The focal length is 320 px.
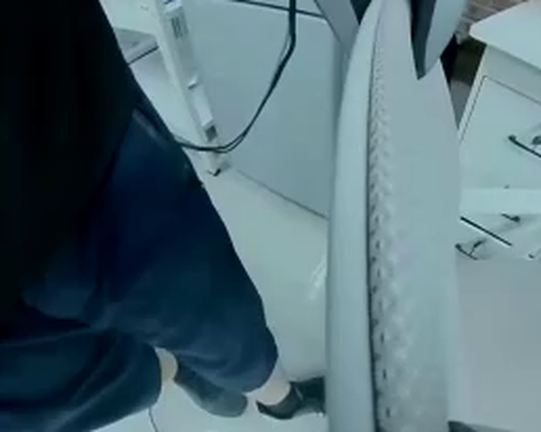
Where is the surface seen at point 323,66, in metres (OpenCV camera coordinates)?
(0.091, -0.315, 0.661)

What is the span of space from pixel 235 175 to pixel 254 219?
244 mm

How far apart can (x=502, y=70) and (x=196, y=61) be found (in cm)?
85.5

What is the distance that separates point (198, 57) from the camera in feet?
3.218

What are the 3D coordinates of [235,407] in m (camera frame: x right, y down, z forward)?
(-0.119, 0.464, 0.753)

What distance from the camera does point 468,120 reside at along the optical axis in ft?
1.794

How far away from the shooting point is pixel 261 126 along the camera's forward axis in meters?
0.995

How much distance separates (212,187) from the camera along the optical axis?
1322mm

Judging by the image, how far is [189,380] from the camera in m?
0.775

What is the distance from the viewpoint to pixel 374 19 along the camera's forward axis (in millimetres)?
135

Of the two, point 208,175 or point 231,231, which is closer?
point 231,231

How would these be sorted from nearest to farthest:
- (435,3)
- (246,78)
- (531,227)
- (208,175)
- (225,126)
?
(435,3) → (531,227) → (246,78) → (225,126) → (208,175)

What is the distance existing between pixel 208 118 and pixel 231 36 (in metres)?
0.447

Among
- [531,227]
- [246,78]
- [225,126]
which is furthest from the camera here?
[225,126]

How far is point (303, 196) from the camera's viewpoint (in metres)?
1.100

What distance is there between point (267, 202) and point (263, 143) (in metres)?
0.239

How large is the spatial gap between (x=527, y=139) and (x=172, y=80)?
1019 mm

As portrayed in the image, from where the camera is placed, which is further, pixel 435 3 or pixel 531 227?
pixel 531 227

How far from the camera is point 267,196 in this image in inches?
48.53

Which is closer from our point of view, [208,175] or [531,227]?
[531,227]

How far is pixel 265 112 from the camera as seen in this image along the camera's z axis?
928mm

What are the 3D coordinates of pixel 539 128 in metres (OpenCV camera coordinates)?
(0.455, -0.185, 0.427)

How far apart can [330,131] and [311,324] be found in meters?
0.529
